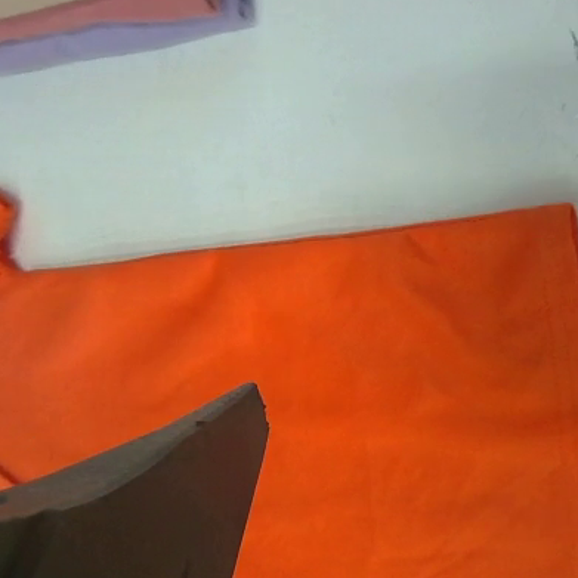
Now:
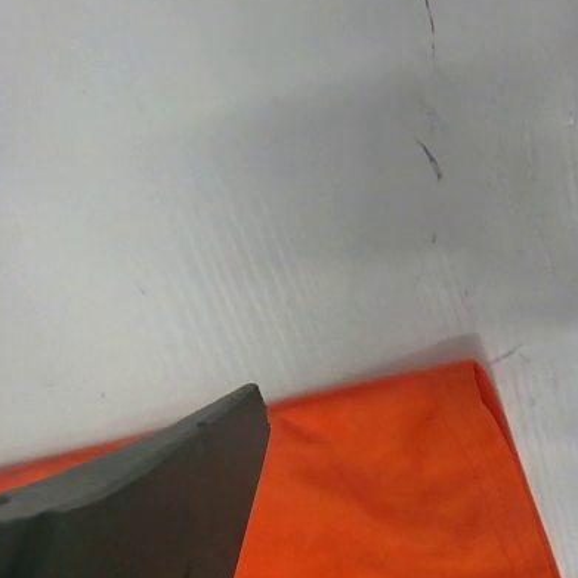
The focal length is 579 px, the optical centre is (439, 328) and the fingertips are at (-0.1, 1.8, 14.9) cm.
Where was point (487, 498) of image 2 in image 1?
[553, 337]
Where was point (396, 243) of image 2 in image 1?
[533, 106]
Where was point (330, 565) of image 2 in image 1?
[409, 379]
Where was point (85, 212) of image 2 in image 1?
[311, 54]
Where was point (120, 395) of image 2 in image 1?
[290, 205]
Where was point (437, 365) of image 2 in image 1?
[541, 205]
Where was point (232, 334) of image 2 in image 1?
[387, 165]
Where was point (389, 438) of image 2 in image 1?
[487, 267]
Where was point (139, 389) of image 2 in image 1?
[306, 201]
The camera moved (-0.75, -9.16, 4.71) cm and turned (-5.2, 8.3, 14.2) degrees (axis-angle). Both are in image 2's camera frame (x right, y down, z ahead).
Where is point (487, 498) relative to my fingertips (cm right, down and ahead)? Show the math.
Match in image 1: (553, 337)
Lens distortion: small
Without the rotation = (553, 337) rotated by (5.2, -8.3, -14.2) degrees = (461, 267)
Parallax in y = 267 − 498 = -231 px
Pixels from centre = 267 − 328 = -61 px
Depth = (focal length × move down − pixels from centre × move ahead) ÷ parallax = (579 × (-9.16) − (-61) × 4.71) ÷ (-231) = (-5303.64 − (-287.31)) ÷ (-231) = -5016.33 ÷ (-231) = 21.7 cm
Right of the camera = (x − centre x) × depth ÷ focal length = (487 − 439) × 21.7 ÷ 579 = 1.8 cm
Down from the camera = (y − centre y) × depth ÷ focal length = (498 − 328) × 21.7 ÷ 579 = 6.4 cm
Offset = (right, down, depth) − fingertips = (1.8, 6.4, 21.7) − (-0.1, 1.8, 14.9) = (1.9, 4.6, 6.8) cm
Between the fingers? no
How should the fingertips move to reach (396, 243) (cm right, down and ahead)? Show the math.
Match in image 1: (533, 106)
Lens distortion: small
Without the rotation = (533, 106) rotated by (5.2, -8.3, -14.2) degrees = (386, 39)
Parallax in y = 39 − 243 = -204 px
Pixels from centre = 39 − 328 = -289 px
Depth = (focal length × move down − pixels from centre × move ahead) ÷ parallax = (579 × (-9.16) − (-289) × 4.71) ÷ (-204) = (-5303.64 − (-1361.19)) ÷ (-204) = -3942.45 ÷ (-204) = 19.3 cm
Right of the camera = (x − centre x) × depth ÷ focal length = (396 − 439) × 19.3 ÷ 579 = -1.4 cm
Down from the camera = (y − centre y) × depth ÷ focal length = (243 − 328) × 19.3 ÷ 579 = -2.8 cm
Offset = (right, down, depth) − fingertips = (-1.4, -2.8, 19.3) − (-0.1, 1.8, 14.9) = (-1.3, -4.6, 4.4) cm
Between the fingers? no
